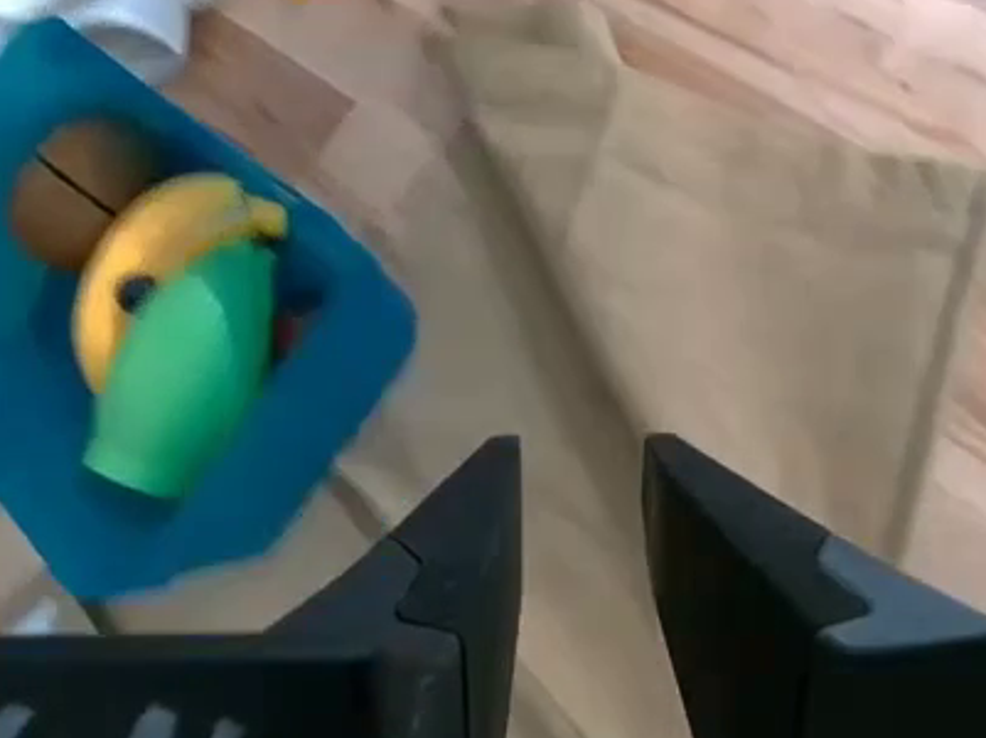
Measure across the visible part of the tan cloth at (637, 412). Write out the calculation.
True size ≈ 16.2 cm
Endpoints: (416, 353), (915, 487)
Size in the image = √((915 - 416)² + (487 - 353)²) = 517 px
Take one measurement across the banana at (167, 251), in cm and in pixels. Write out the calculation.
True size ≈ 8.0 cm
Endpoints: (72, 332), (239, 191)
Size in the image = √((239 - 72)² + (332 - 191)²) = 219 px
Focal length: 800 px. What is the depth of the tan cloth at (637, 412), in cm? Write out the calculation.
Distance from the camera = focal length × true size / size in the image = 800 × 16.2 / 517 = 25.1 cm
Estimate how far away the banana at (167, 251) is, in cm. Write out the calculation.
Distance from the camera = focal length × true size / size in the image = 800 × 8.0 / 219 = 29.2 cm
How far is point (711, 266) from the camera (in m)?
0.25
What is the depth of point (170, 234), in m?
0.28
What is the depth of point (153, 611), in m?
0.28
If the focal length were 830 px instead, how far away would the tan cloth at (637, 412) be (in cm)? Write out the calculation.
Distance from the camera = focal length × true size / size in the image = 830 × 16.2 / 517 = 26.0 cm
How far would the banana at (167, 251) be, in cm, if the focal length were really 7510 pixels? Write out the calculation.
Distance from the camera = focal length × true size / size in the image = 7510 × 8.0 / 219 = 274.3 cm
